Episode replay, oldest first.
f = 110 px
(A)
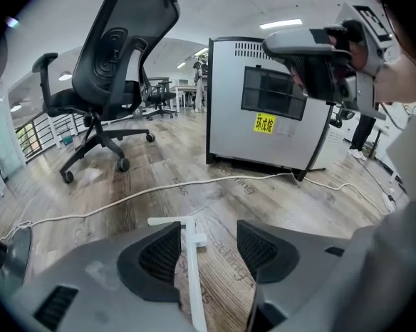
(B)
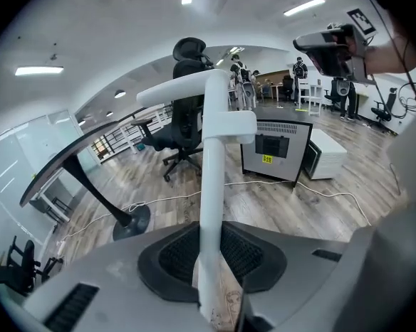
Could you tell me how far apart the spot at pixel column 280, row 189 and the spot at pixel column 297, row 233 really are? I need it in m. Around 0.332 m
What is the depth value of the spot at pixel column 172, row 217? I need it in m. Around 0.728 m
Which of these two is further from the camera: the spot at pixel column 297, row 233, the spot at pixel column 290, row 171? The spot at pixel column 290, row 171
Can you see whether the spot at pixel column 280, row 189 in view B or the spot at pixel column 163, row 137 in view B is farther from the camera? The spot at pixel column 163, row 137 in view B
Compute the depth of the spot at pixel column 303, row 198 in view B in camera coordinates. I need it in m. Around 0.567 m
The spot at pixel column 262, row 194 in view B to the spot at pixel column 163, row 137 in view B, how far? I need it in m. Around 0.897 m
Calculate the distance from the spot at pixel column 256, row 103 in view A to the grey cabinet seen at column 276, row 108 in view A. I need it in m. Around 0.065 m
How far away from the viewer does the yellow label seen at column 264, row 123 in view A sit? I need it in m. Around 0.306 m
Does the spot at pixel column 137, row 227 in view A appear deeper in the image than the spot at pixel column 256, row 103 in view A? No
